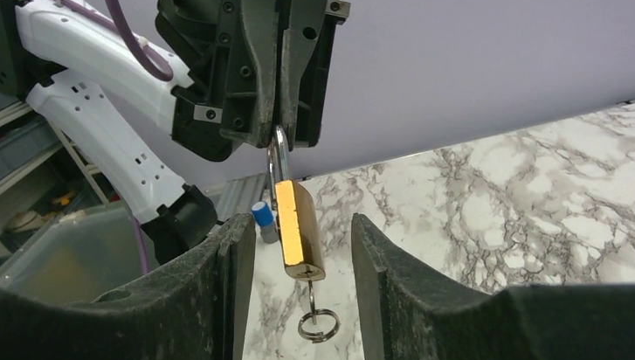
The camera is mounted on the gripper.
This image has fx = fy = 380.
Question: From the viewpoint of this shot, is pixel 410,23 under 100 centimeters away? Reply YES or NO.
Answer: YES.

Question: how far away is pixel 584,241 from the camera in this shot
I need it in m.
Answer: Approx. 0.433 meters.

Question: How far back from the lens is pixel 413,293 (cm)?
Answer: Approx. 6.9 centimeters.

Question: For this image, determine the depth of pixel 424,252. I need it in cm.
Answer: Approx. 49.2 centimeters.

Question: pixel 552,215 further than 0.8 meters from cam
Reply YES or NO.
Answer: NO.

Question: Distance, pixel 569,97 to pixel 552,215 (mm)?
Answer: Approx. 337 millimeters.

